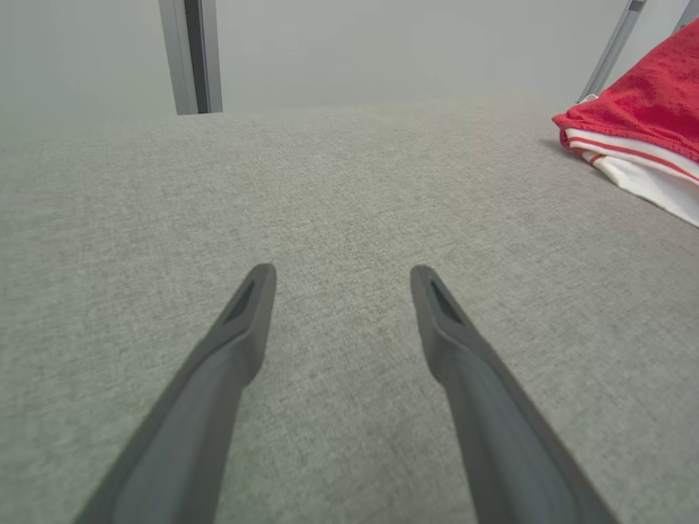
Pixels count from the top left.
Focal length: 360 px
Out of the point at (608,431) and the point at (6,471), which one is the farther away? the point at (608,431)
Any idea how far the point at (608,431) is from the point at (330,322), in m? Roughly is fine. 0.10 m
The point at (691,138) or the point at (351,183), farther from camera? the point at (691,138)
Now find how far the point at (691,138) is from the point at (351,183). (Unit: m) Roughly is fine. 0.25 m
Looking at this photo, what's the depth of the point at (592,359), in m? Roughly is fine. 0.13 m
which is nearer, the point at (330,322) or the point at (649,266) the point at (330,322)
